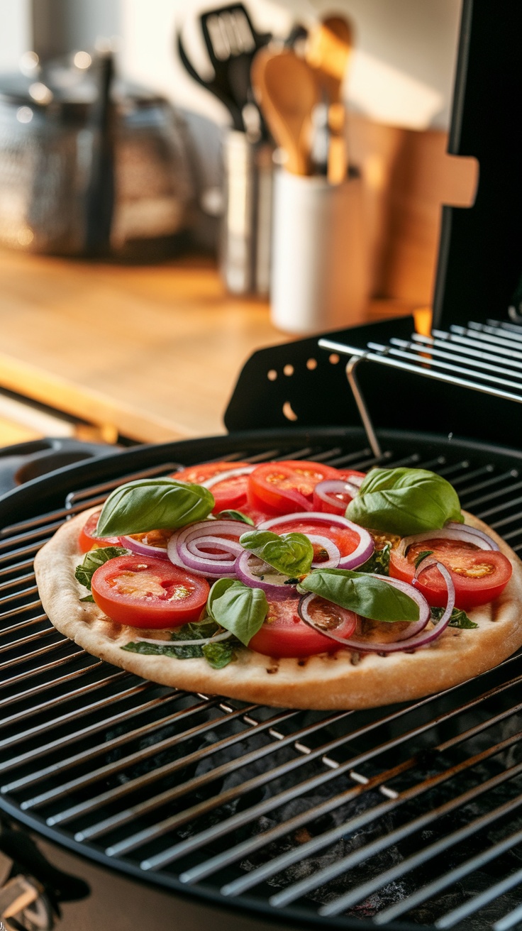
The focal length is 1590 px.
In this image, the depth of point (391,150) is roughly five feet.
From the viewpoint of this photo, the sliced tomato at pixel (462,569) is three feet away.
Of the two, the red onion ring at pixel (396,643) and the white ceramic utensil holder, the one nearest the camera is the red onion ring.
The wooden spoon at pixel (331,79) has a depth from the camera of five feet.
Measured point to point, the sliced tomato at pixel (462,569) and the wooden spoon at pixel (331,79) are two feet apart.
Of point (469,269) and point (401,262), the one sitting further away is point (401,262).
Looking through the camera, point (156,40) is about six feet away.
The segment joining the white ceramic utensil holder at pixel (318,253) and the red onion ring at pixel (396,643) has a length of two feet.
